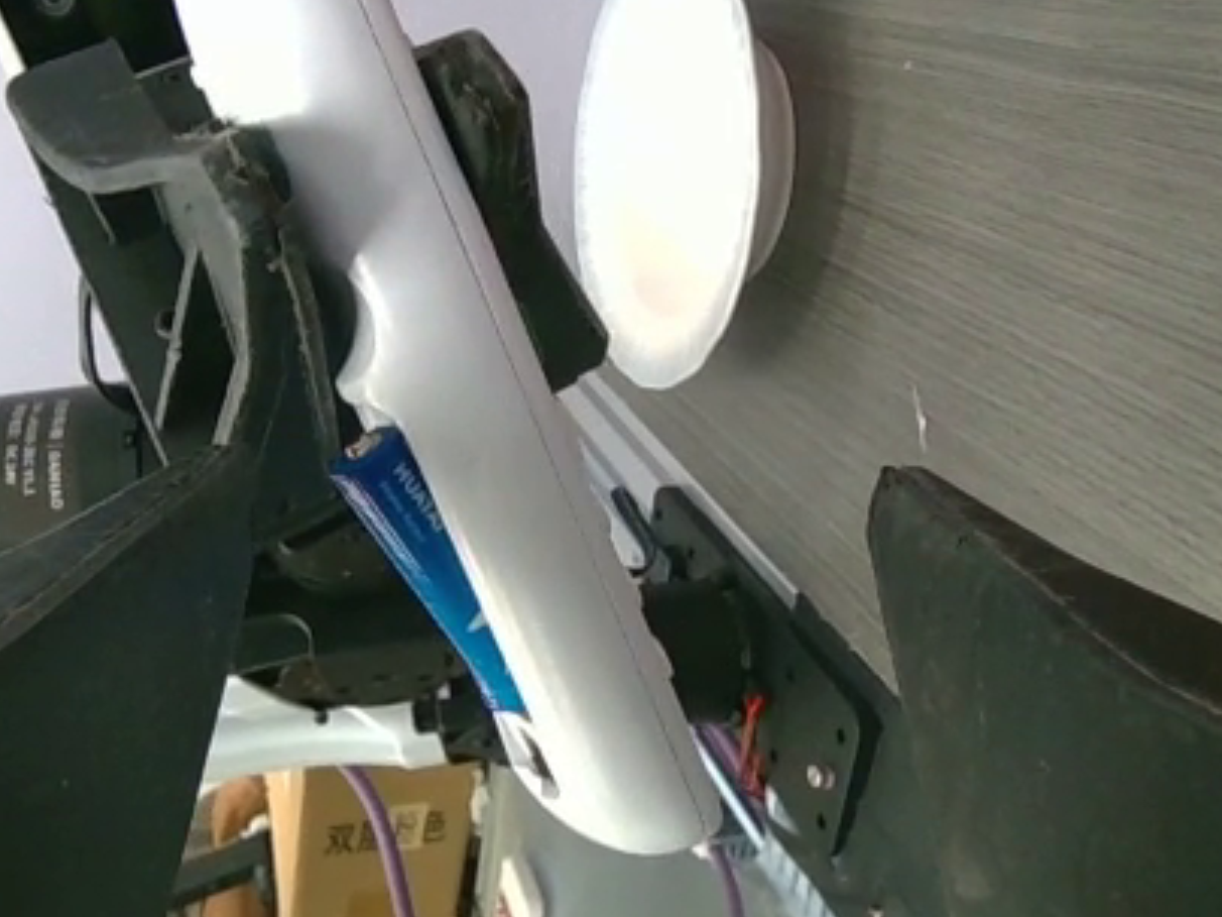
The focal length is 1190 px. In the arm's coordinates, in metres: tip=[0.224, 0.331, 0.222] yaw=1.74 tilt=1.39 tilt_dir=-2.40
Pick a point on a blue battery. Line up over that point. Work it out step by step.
Blue battery: pixel (379, 479)
Where the gripper would land: (560, 477)
Offset right in the picture ≈ -0.007 m
Offset up in the picture ≈ -0.001 m
Picture right, in the arm's axes = (cos(yaw), sin(yaw)) = (cos(1.74), sin(1.74)) = (-0.168, 0.986)
Picture up, in the arm's axes = (-sin(yaw), cos(yaw)) = (-0.986, -0.168)
Move = offset right × picture right + offset up × picture up = -0.007 × (-0.168, 0.986) + (-0.001) × (-0.986, -0.168) = (0.002, -0.007) m
Target = tip + move = (0.224, 0.331) + (0.002, -0.007) = (0.226, 0.324) m
Distance to move = √(0.002² + (-0.007)²) = 0.007 m
Lined up to begin with (within 0.02 m)? 0.007 < 0.02, so yes
